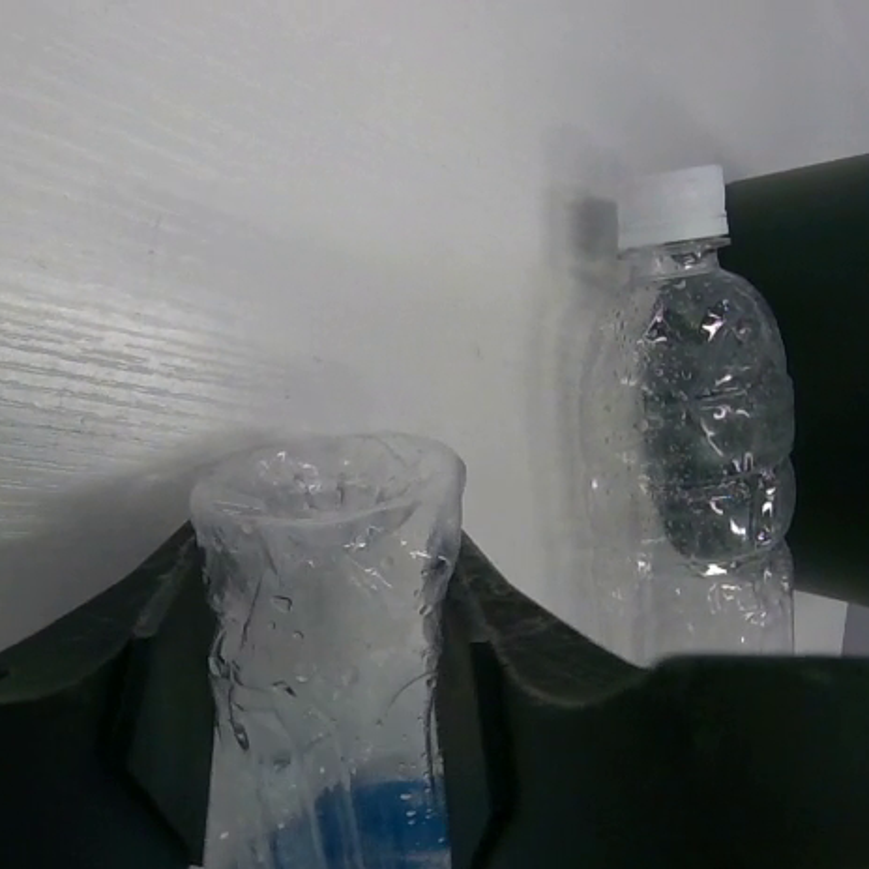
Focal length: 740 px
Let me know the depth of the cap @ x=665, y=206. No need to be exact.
0.22 meters.

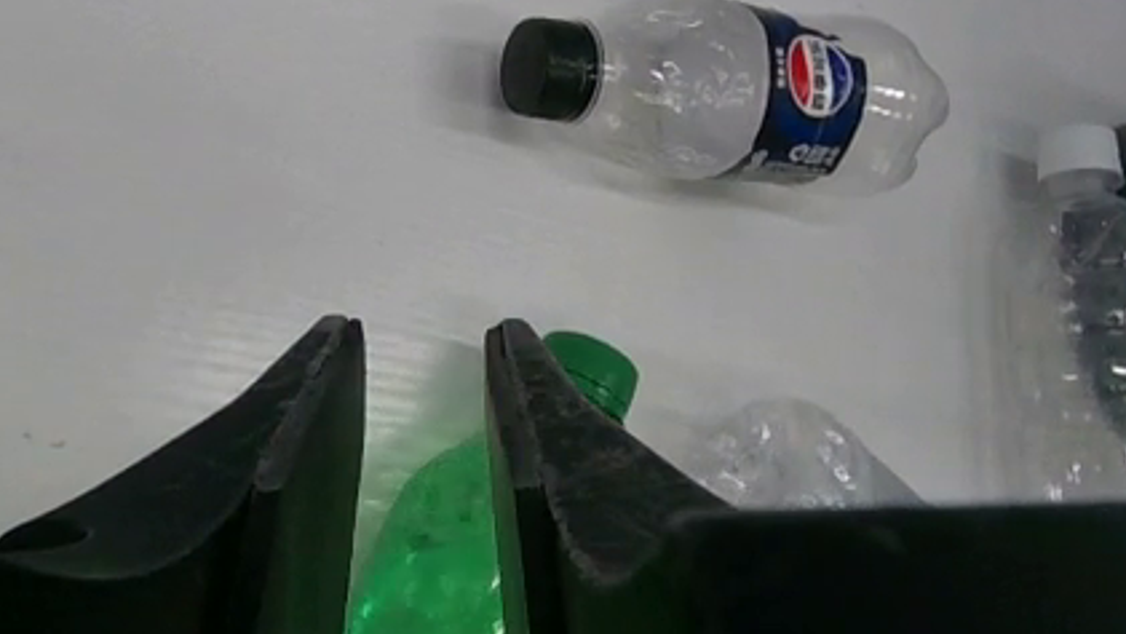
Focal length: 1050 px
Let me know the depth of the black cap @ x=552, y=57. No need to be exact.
0.30 meters.

